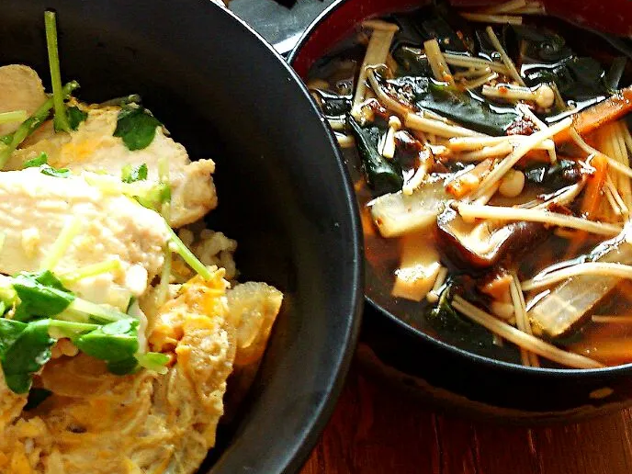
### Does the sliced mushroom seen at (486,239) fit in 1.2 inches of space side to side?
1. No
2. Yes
2

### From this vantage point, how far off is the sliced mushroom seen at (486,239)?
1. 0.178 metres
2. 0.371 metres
2

